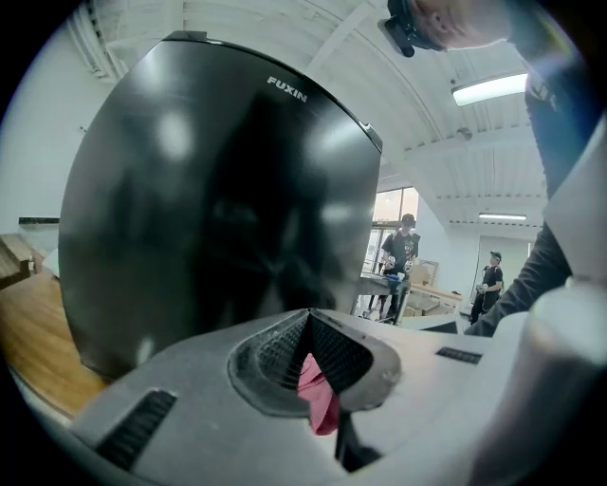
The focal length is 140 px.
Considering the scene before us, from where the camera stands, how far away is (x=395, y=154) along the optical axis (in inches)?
75.67

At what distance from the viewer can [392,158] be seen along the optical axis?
200.0 cm

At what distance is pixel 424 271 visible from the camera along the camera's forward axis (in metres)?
4.097

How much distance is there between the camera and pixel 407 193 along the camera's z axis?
17.634ft

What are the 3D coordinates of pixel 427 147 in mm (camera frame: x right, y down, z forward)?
(1890, -1442, 1618)

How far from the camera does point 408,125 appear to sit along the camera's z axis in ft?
4.800

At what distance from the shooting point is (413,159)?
1.881m

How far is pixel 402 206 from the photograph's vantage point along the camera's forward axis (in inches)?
216.84

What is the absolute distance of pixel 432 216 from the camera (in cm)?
423.3

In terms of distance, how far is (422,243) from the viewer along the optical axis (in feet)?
14.559
